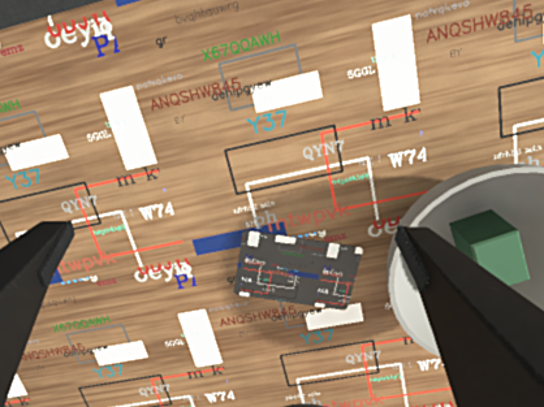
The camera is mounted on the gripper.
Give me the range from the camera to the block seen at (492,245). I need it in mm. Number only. 256
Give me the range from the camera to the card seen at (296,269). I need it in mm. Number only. 302
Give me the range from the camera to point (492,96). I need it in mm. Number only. 257
